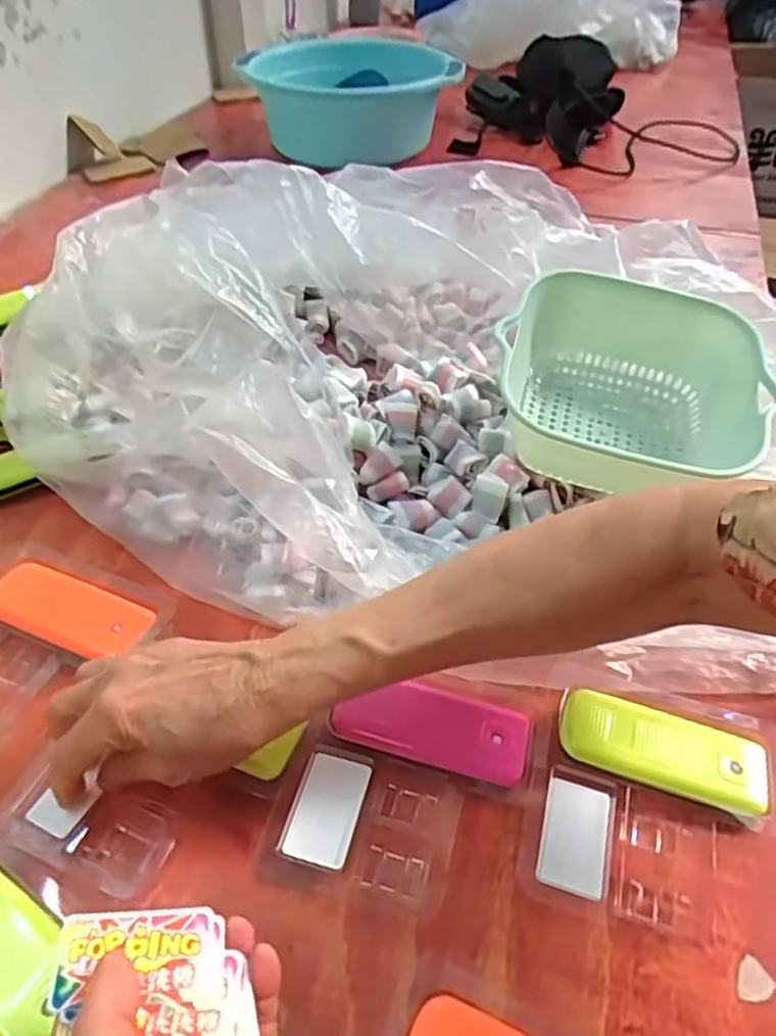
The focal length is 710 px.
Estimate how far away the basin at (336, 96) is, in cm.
106.5
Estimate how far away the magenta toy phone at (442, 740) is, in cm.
38.3
